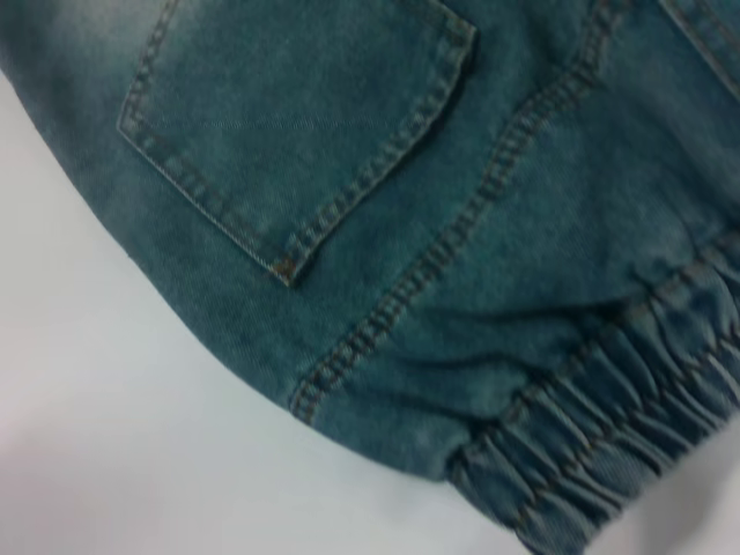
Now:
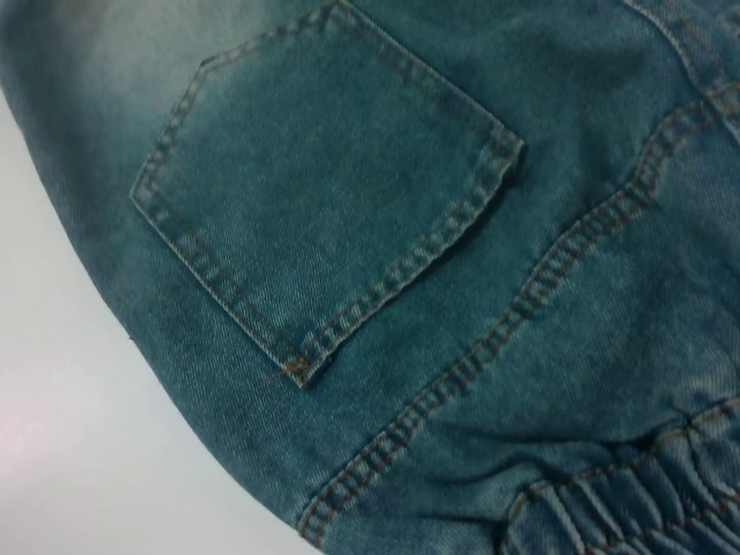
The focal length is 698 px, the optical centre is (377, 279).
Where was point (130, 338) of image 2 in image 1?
[128, 256]
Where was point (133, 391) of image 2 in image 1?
[136, 308]
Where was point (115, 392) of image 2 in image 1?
[120, 311]
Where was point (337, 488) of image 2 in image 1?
[323, 371]
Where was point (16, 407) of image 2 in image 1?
[31, 334]
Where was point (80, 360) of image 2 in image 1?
[85, 285]
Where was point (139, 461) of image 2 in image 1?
[147, 371]
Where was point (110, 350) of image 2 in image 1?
[112, 274]
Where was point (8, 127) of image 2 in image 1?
[0, 78]
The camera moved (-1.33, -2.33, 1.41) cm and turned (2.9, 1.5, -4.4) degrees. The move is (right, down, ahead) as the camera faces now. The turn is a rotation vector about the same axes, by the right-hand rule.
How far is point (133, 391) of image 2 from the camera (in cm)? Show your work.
Match in image 1: (136, 308)
Lens distortion: small
With the camera's turn undone = (136, 308) rotated by (-2.9, -1.5, 4.4) degrees = (112, 324)
Disparity in y = 324 − 391 = -67 px
Pixels from centre = 324 − 279 = 45 px
Depth = (focal length × move down − pixels from centre × move ahead) / disparity = (698 × (-2.33) − 45 × 1.41) / (-67) = (-1626.34 − 63.45) / (-67) = -1689.79 / (-67) = 25.2 cm
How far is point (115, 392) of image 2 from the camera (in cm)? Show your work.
Match in image 1: (120, 311)
Lens distortion: small
With the camera's turn undone = (120, 311) rotated by (-2.9, -1.5, 4.4) degrees = (95, 326)
Disparity in y = 326 − 392 = -66 px
Pixels from centre = 326 − 279 = 47 px
Depth = (focal length × move down − pixels from centre × move ahead) / disparity = (698 × (-2.33) − 47 × 1.41) / (-66) = (-1626.34 − 66.27) / (-66) = -1692.61 / (-66) = 25.6 cm
